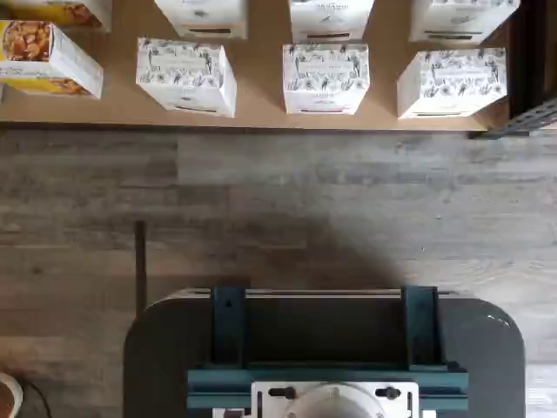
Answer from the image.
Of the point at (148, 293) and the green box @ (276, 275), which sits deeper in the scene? I can't find the green box in this picture.
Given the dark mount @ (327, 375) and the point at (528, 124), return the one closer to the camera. The dark mount @ (327, 375) sits closer.
